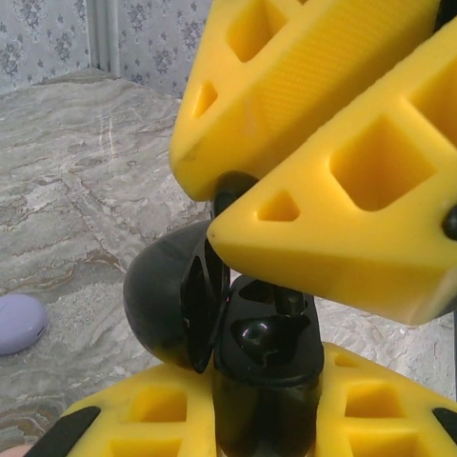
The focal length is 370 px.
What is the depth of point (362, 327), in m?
0.370
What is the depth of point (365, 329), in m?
0.368
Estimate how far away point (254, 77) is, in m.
0.059
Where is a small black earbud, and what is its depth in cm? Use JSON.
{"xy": [228, 188], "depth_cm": 6.8}
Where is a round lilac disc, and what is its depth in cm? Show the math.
Location: (9, 324)
Endpoints: (9, 294), (9, 354)
Size in pixels = 354 − 294 = 60 px
Actual size ≈ 4.7 cm
Distance = focal length × actual size ÷ size in pixels = 370 × 4.7 ÷ 60 = 29.0 cm
